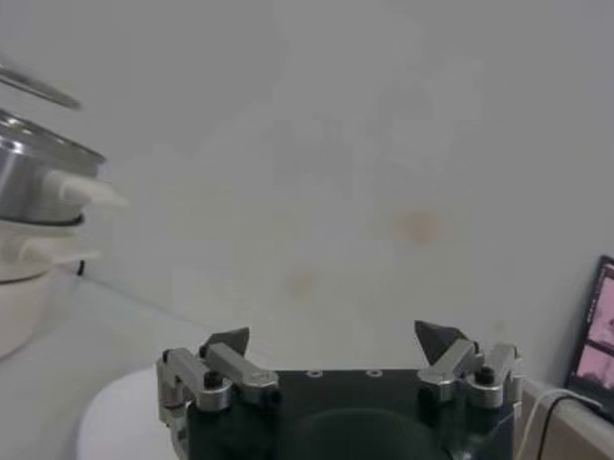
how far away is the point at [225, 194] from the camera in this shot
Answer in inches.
28.6

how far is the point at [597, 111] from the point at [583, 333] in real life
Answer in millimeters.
409

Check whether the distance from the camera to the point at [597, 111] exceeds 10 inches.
yep

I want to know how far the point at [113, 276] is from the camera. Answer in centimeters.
72.1

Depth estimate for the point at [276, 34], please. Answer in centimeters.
73.4

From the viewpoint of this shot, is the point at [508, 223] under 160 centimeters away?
yep

